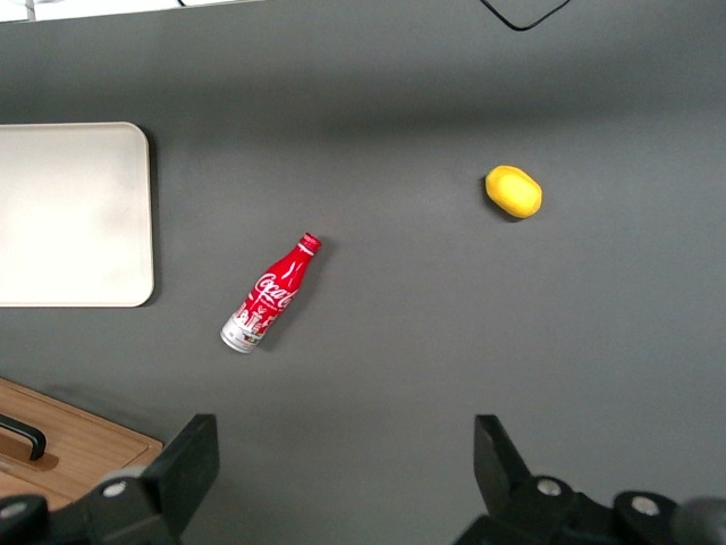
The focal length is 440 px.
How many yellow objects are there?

Just one

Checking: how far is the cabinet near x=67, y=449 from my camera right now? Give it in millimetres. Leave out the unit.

579

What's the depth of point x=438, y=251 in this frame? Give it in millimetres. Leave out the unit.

623

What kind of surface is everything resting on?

A plain grey surface

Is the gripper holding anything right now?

No, the gripper's jaws are open and not holding anything.

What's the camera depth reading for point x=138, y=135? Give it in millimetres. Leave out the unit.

628

